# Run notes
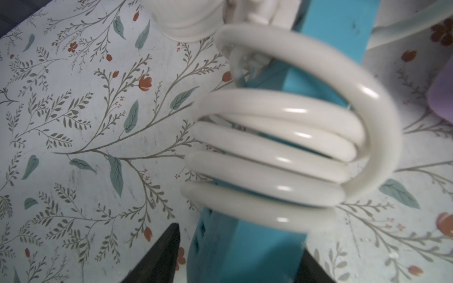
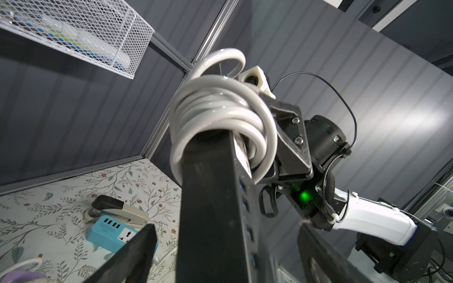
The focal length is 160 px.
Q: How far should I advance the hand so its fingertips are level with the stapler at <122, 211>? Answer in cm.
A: 23.7
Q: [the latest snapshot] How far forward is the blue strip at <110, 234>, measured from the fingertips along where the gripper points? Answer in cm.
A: 17.7
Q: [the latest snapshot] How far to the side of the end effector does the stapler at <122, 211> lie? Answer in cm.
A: left: 27.5
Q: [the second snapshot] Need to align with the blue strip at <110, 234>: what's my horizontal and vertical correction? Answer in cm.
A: left: 27.2, down: 26.4
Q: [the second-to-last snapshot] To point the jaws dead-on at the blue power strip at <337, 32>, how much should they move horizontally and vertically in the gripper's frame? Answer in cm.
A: right: 3.8, up: 9.5
